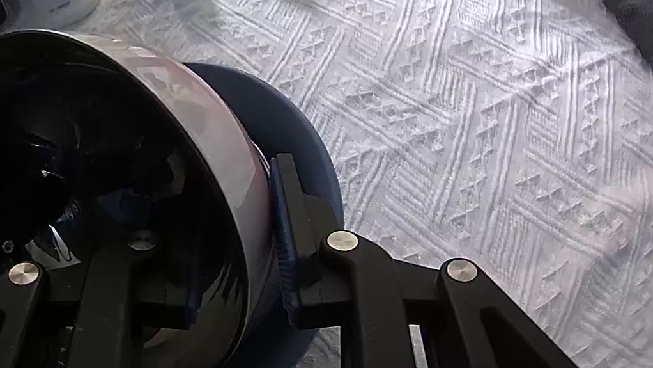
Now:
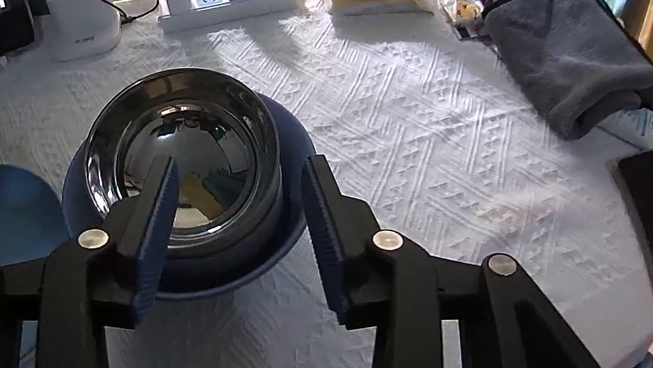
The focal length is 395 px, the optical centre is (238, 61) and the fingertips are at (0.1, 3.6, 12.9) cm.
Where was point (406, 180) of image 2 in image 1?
[483, 174]
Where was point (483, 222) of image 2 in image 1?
[588, 234]
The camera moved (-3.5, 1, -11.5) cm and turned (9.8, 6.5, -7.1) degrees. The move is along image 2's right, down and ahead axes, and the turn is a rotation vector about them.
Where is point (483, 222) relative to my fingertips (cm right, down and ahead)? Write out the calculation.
Match in image 1: (588, 234)
Lens distortion: too large to triangulate
Depth: about 24.6 cm
Right of the camera: about 19.2 cm
Down from the camera: about 12.6 cm
From the fingertips = (right, down, depth) - fingertips = (19.2, 12.6, 24.6) - (0.1, 3.6, 12.9) = (19.1, 9.0, 11.7) cm
Would the fingertips close on that exact spot? no
